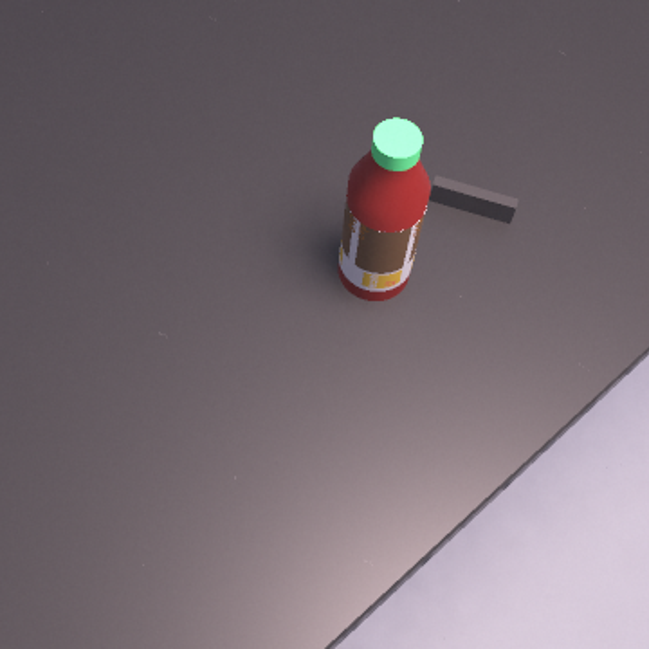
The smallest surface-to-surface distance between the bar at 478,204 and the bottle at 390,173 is 51 millimeters.
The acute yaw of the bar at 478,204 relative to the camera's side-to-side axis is 17 deg.
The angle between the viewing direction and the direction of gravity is 28 deg.
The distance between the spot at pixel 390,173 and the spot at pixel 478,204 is 164 millimeters.
